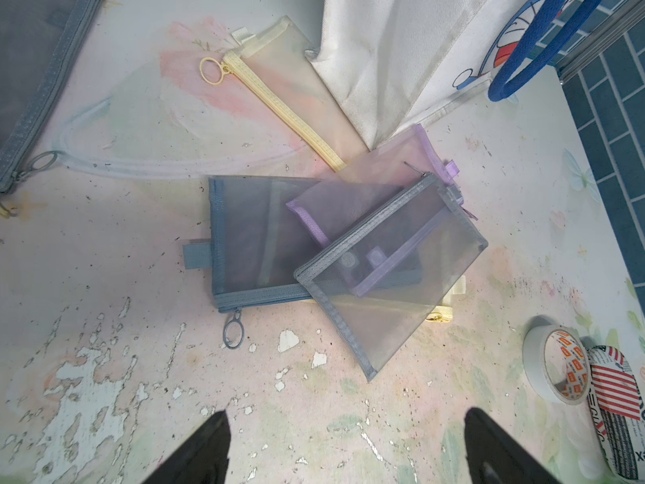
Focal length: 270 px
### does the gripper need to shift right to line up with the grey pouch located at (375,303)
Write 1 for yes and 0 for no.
1

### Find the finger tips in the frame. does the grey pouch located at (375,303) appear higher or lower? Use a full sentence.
In the frame, the grey pouch located at (375,303) appears higher than the finger tips.

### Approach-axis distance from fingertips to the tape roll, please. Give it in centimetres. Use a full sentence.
The approach depth from the fingertips to the tape roll is about 20.6 cm.

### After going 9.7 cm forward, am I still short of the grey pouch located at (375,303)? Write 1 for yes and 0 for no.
1

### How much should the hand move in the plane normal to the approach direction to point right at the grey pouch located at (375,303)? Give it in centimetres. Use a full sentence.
In gripper coordinates, pointing the fingers straight at the grey pouch located at (375,303) calls for a shift of 3.0 cm to the right and 8.1 cm down.

